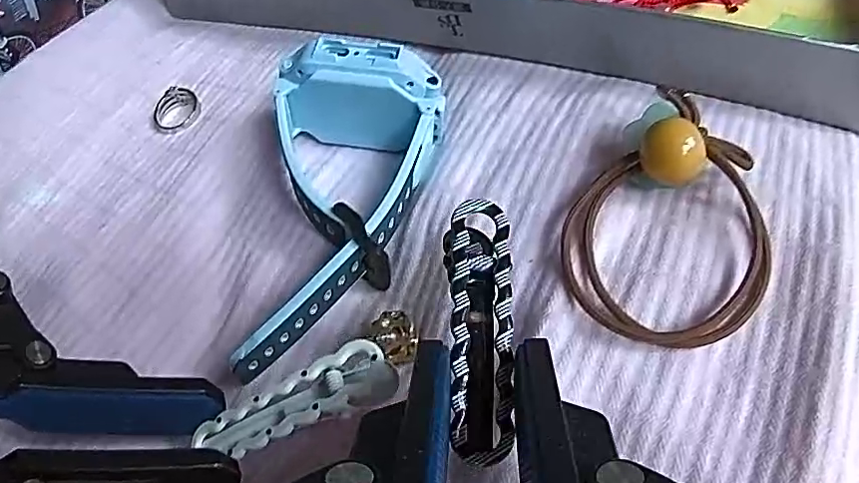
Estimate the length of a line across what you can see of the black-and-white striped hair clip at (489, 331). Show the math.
Real span: about 1.3 cm
Edges: (450, 333), (513, 331)
Span in pixels = sqrt((513 - 450)^2 + (333 - 331)^2) = 63 px
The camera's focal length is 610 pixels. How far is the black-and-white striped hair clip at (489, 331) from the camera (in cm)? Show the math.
Depth = focal length * real span / span in pixels = 610 * 1.3 / 63 = 12.6 cm
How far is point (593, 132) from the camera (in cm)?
18.6
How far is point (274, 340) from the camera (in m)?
0.151
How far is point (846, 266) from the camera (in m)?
0.134
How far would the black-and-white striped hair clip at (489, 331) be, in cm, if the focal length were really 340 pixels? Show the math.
Depth = focal length * real span / span in pixels = 340 * 1.3 / 63 = 7.0 cm
